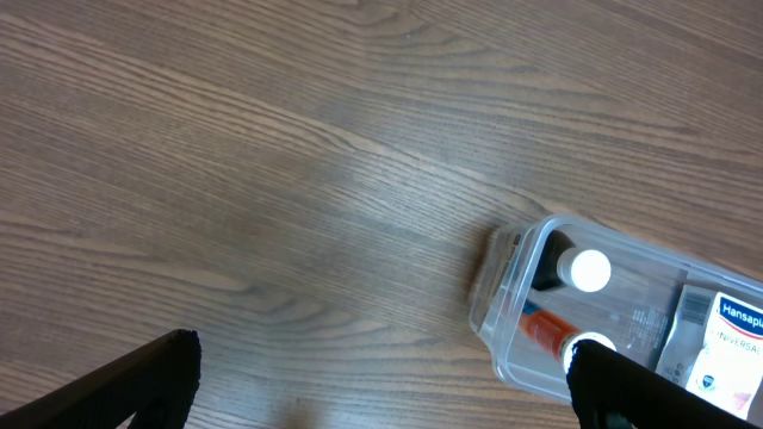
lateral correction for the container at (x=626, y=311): right
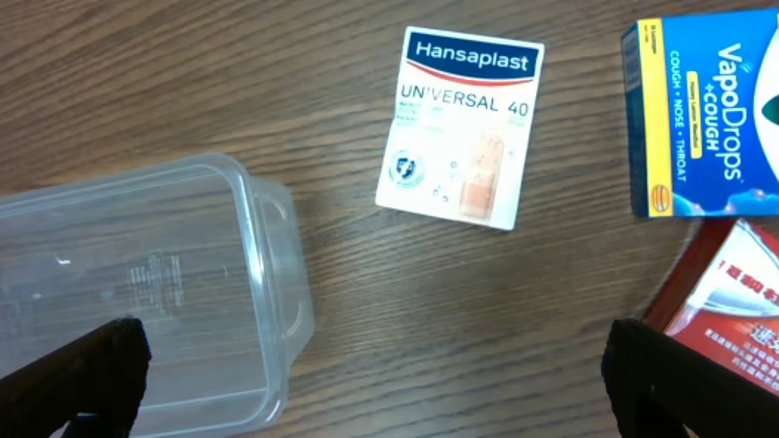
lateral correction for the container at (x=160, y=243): left
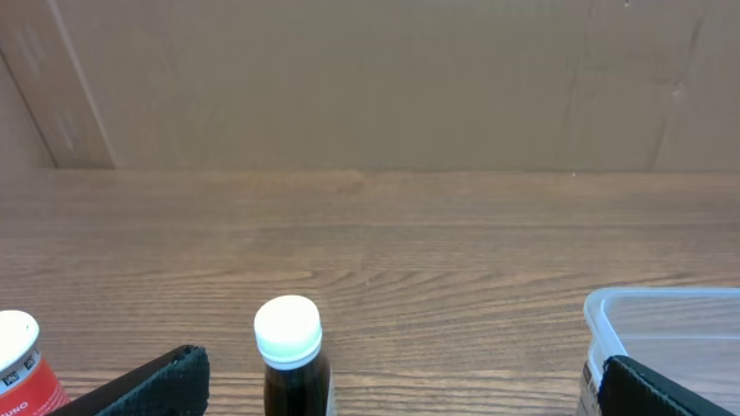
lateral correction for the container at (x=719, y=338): right
